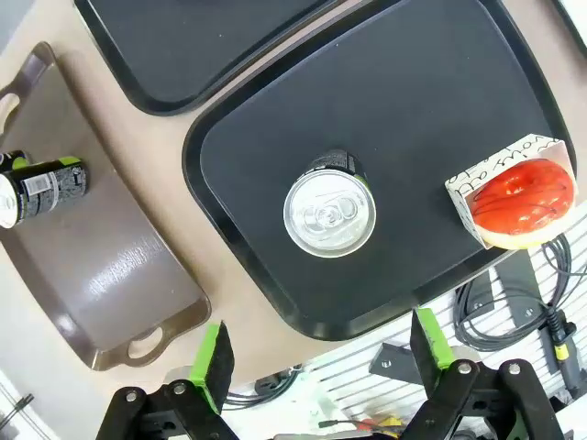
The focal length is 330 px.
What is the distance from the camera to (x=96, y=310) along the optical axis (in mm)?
393

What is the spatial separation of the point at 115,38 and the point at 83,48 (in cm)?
4.9

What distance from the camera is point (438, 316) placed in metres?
0.501

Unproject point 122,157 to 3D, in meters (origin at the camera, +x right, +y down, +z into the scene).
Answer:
(-0.188, -0.084, 0.310)

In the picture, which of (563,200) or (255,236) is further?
(255,236)

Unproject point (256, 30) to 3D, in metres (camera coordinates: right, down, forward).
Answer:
(-0.039, -0.182, 0.253)

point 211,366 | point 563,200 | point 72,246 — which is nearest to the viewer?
point 211,366

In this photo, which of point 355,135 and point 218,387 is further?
point 355,135

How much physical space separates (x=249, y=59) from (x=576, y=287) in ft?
2.072

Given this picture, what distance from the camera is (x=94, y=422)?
1.771 feet

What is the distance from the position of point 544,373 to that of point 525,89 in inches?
24.10

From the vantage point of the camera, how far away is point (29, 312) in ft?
1.421

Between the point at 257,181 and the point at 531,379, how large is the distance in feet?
0.876

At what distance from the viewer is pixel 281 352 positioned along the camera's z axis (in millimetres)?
375

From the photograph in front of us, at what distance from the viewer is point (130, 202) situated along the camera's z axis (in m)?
0.327

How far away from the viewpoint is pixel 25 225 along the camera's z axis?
365 millimetres

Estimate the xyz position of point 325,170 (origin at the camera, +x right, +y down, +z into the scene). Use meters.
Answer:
(0.014, -0.037, 0.180)

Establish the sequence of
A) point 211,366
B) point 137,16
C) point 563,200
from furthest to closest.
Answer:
1. point 137,16
2. point 563,200
3. point 211,366

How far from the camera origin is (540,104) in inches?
9.45

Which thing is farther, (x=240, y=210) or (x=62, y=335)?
(x=62, y=335)

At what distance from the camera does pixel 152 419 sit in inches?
3.33

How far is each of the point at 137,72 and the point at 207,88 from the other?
0.083 m

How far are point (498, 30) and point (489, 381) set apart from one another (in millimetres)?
298
